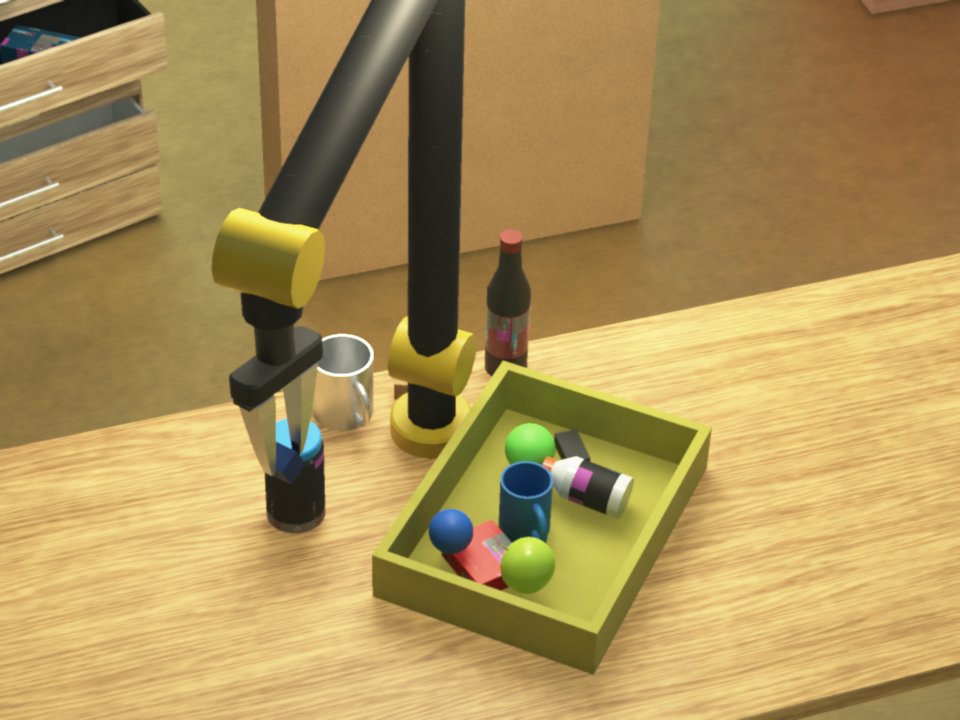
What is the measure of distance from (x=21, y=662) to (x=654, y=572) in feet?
2.614

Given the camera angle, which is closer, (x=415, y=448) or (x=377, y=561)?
(x=377, y=561)

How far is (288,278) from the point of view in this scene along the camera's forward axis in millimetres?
2448

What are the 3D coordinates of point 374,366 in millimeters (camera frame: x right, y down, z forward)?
(-192, 12, 4315)

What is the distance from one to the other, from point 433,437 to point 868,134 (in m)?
2.028

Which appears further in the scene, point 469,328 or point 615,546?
point 469,328

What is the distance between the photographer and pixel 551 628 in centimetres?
286.6

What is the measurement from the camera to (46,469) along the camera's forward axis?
312.8 centimetres

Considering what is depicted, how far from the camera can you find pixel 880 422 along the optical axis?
323.6 centimetres

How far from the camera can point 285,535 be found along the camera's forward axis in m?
3.049

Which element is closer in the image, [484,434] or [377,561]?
[377,561]

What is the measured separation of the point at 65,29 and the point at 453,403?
5.130 ft

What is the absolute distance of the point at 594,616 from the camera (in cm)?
285.7

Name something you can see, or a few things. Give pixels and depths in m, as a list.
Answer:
- block (570, 445): 3.153 m

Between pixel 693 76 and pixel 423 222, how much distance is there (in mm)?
2212

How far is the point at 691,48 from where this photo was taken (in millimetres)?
5104

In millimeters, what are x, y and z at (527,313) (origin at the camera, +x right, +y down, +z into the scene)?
(64, -63, 3219)

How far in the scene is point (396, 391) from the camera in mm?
3235
